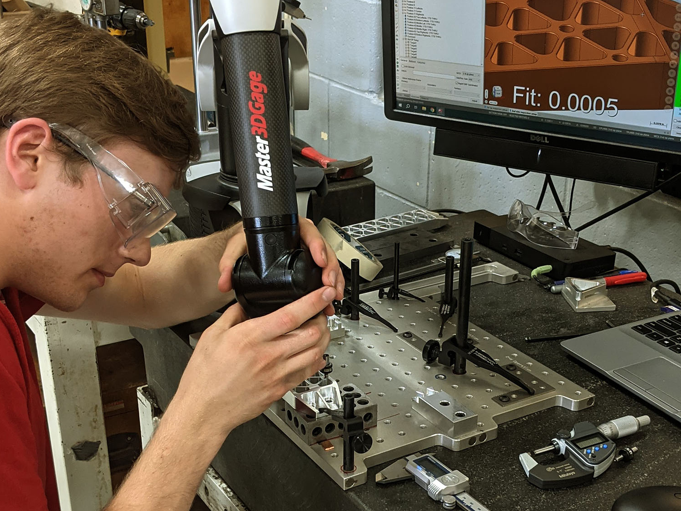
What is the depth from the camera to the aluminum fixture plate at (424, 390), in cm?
92.8
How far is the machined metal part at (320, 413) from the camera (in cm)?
85.3
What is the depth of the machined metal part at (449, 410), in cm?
87.0
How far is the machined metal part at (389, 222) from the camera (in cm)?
138.0
